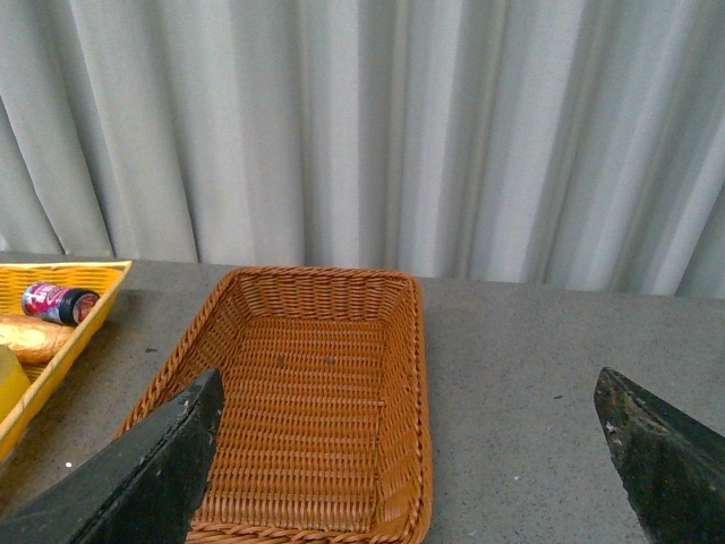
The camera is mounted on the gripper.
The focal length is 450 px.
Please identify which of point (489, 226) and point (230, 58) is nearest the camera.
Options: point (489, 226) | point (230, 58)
point (230, 58)
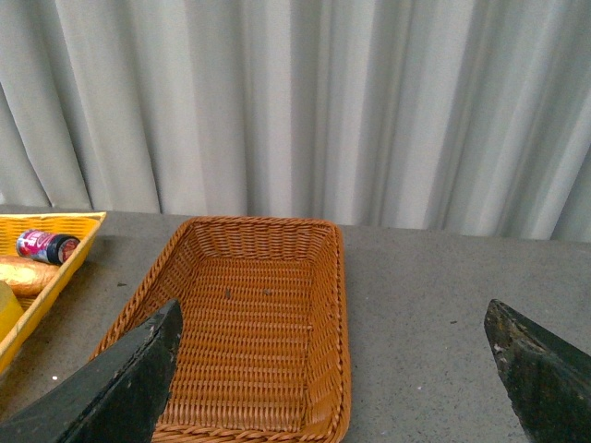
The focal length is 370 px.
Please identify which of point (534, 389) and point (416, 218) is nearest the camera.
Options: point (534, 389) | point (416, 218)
point (534, 389)
